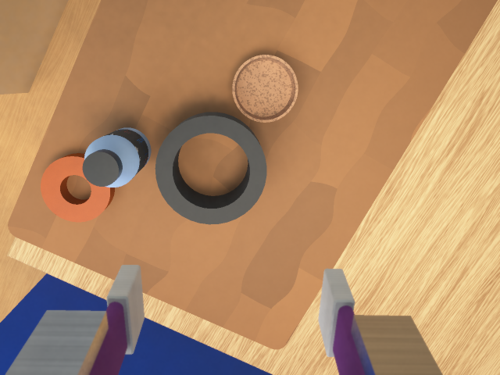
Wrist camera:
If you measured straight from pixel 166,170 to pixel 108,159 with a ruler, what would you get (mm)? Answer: 70
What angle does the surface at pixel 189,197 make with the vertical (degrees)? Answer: 1
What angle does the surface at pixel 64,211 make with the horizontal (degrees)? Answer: 0
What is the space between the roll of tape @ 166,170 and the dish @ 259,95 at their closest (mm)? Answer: 7
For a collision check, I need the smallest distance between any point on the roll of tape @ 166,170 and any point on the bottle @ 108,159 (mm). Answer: 13
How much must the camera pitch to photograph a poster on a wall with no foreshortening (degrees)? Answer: 75
